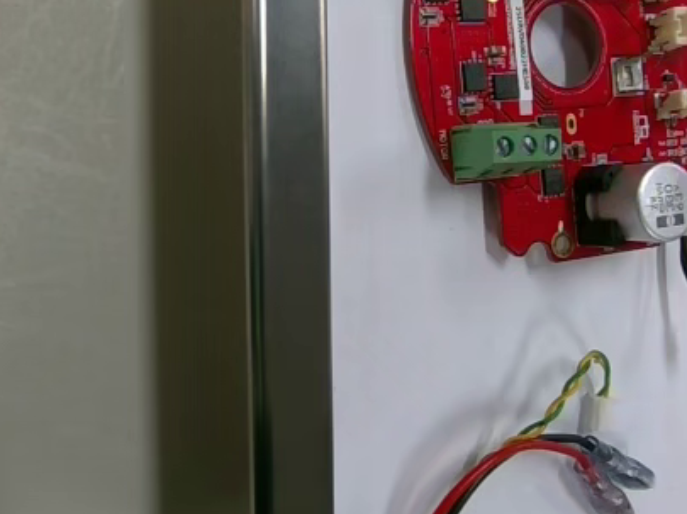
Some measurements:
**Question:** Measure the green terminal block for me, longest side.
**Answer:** 2.1 cm

